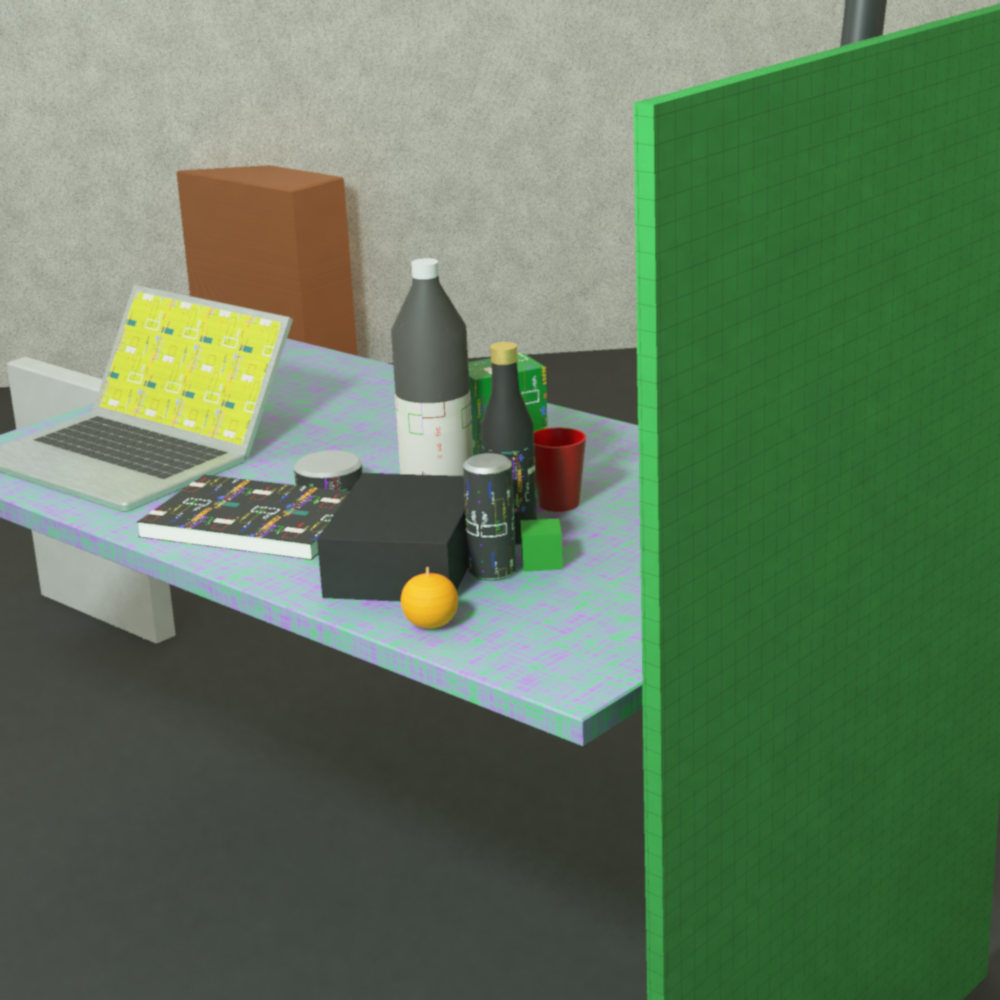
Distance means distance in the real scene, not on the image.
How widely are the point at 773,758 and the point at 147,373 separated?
44.33 inches

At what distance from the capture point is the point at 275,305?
4.55m

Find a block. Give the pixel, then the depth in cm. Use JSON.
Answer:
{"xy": [541, 545], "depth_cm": 205.9}

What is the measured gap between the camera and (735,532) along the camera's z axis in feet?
5.56

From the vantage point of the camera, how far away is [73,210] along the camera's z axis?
4.67m

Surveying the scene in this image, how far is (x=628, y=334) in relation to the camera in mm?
4890

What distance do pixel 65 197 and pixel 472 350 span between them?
110.5cm

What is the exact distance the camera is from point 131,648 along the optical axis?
3385 mm

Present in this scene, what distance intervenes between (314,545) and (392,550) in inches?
6.79

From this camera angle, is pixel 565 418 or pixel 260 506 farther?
pixel 565 418

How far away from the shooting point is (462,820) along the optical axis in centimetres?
279.9

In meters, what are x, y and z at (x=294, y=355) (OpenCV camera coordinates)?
(-0.315, -0.221, 2.841)

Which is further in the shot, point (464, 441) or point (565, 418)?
point (565, 418)

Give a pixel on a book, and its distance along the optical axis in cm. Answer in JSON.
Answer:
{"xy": [245, 516], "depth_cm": 220.2}

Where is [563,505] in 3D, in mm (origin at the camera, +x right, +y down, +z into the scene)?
(76, 7, 2221)

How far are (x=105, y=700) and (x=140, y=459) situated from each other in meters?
0.91

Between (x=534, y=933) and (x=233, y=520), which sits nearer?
(x=233, y=520)

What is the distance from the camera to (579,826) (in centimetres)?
276.9

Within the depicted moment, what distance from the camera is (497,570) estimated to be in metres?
2.04
